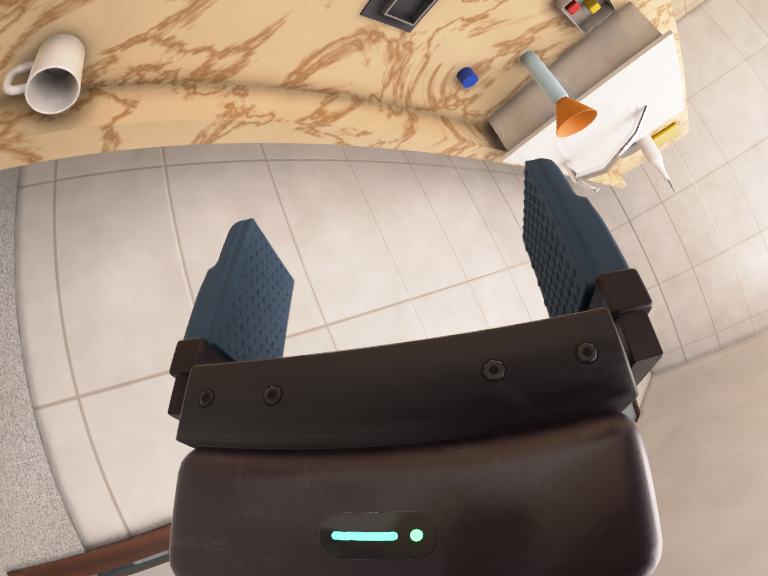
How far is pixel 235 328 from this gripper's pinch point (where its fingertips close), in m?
0.065

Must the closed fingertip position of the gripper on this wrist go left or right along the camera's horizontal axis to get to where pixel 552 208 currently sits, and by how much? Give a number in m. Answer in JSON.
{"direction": "right", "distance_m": 0.043}

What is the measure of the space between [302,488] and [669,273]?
10.990 feet

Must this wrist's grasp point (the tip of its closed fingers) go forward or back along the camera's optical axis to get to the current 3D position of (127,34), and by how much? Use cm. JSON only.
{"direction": "forward", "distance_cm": 15.6}

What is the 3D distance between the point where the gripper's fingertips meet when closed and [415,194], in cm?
144.9

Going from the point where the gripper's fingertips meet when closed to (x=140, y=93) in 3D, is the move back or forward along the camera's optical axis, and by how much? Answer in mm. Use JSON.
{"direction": "forward", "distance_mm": 233}

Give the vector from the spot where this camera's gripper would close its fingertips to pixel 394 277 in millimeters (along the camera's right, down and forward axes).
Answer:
(33, -14, 1130)

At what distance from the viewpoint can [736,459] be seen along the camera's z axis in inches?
38.78

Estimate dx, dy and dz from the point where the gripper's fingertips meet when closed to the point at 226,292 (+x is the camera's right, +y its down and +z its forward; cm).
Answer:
(-5.1, 2.4, -2.7)

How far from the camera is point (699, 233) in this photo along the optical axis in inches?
83.56

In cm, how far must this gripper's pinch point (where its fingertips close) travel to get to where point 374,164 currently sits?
140.9

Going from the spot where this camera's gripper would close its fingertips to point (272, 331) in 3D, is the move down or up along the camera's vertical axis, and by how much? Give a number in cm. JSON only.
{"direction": "down", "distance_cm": 3.8}

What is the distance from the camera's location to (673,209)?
2259 millimetres

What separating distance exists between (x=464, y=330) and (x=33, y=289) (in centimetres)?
139.5

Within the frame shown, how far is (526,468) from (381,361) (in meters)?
0.033

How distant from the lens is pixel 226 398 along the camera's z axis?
0.071 metres

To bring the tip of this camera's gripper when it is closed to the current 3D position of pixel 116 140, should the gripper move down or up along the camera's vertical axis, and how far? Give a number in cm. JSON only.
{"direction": "up", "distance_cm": 16.8}

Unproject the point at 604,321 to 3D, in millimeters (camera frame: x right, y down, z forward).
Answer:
(42, 6, 60)

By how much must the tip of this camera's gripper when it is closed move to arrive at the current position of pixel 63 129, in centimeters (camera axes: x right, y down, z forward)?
(-38.7, -16.7, 15.5)

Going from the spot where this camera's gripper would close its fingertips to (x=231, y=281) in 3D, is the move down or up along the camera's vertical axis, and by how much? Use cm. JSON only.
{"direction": "down", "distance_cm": 2.0}
